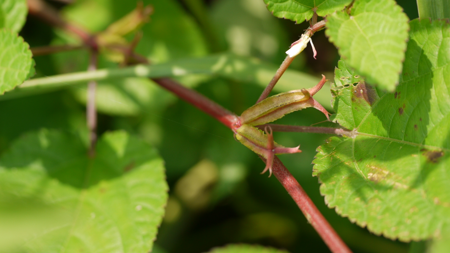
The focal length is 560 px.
In the real world, the longest dimension of the reddish stem branch at 306,129 is about 2 centimetres.
Looking through the camera, the reddish leaf stalk at 288,62 is about 10 centimetres away.
Tip to tip, the reddish leaf stalk at 288,62 measures about 2 centimetres.
Relative to the camera, the reddish stem branch at 306,129 sits at a depth of 10 centimetres.
